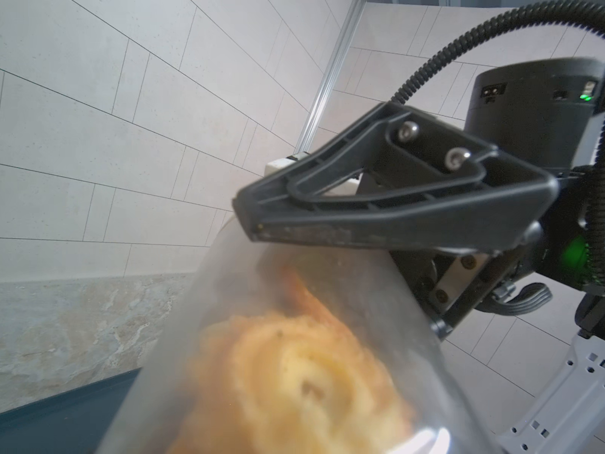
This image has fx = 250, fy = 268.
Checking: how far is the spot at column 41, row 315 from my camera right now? About 394 millimetres.
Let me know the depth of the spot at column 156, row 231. 631 millimetres or so.
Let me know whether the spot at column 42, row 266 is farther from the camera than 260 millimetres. Yes
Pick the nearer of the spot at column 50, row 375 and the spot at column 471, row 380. Pretty sure it's the spot at column 50, row 375.
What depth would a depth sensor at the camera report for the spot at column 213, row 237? It's 775 millimetres away.
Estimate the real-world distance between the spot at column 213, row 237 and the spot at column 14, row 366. I'd say 493 millimetres.
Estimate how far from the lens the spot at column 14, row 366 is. 312 millimetres from the camera.
